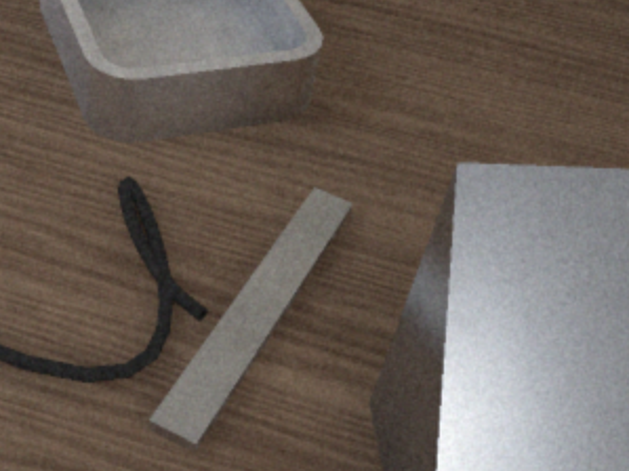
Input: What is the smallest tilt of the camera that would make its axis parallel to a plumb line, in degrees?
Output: 46
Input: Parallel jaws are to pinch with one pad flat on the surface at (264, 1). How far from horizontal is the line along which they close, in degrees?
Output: 0
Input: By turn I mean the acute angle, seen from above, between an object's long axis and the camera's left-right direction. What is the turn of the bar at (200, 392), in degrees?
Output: 66
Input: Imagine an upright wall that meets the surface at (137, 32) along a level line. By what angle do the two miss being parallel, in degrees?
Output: 90
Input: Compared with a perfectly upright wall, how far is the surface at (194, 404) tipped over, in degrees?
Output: 90
